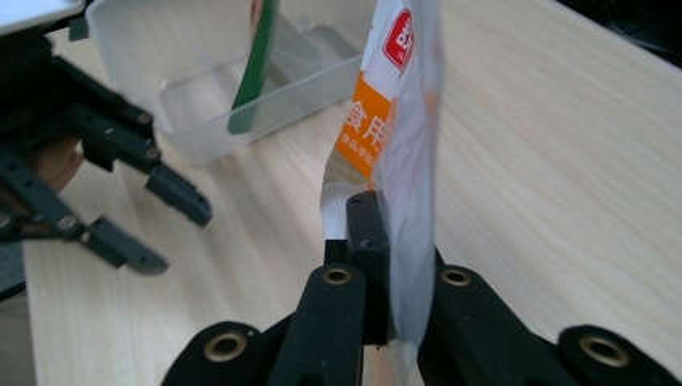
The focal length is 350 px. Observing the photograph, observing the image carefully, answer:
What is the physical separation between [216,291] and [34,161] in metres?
0.131

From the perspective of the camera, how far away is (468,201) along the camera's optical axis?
278mm

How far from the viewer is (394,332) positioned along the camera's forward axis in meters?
0.076

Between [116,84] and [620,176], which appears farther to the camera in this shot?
[620,176]

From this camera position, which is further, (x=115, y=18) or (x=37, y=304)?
(x=115, y=18)

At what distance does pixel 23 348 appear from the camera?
30.5 centimetres

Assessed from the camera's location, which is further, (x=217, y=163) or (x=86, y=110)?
(x=217, y=163)

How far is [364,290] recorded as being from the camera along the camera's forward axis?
0.067 m

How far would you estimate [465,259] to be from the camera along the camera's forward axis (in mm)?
252

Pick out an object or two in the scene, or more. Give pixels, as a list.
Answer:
- bag (402,121)

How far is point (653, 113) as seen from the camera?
0.320 m

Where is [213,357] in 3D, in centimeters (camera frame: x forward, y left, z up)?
(5.4, 2.0, -2.6)

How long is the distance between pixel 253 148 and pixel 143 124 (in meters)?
0.125

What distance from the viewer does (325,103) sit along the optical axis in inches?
13.05

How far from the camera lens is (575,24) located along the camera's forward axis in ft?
1.305

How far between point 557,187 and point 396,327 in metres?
0.265

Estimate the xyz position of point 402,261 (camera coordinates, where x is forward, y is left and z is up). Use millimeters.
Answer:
(75, -13, -15)

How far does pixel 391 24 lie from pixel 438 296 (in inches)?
3.02
